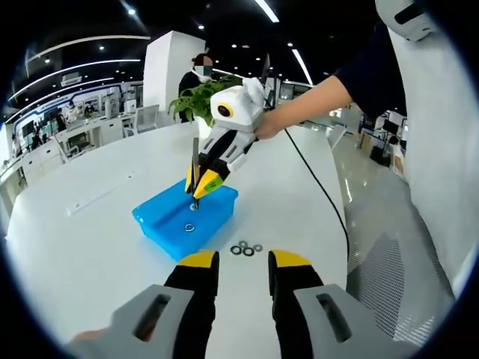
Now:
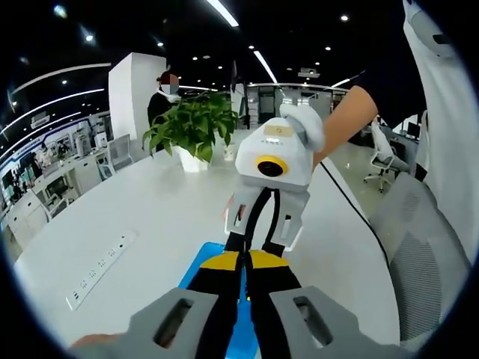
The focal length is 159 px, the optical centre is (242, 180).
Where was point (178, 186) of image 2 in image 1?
[190, 148]
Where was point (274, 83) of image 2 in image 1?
[309, 84]
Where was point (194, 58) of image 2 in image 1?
[234, 46]
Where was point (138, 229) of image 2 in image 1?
[147, 169]
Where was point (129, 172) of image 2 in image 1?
[150, 134]
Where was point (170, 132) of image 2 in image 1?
[193, 103]
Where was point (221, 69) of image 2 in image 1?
[258, 60]
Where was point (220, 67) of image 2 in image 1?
[258, 59]
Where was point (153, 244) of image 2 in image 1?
[156, 179]
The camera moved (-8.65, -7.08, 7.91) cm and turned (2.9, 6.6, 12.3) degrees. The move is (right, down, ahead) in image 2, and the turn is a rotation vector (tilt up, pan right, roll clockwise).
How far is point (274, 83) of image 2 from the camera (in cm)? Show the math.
Same point in image 1: (309, 84)
Lens distortion: too large to triangulate
Depth by eye ≈ 504.3 cm
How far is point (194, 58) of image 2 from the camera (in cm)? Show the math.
Same point in image 1: (234, 46)
Lens distortion: too large to triangulate
Depth by eye ≈ 315.8 cm
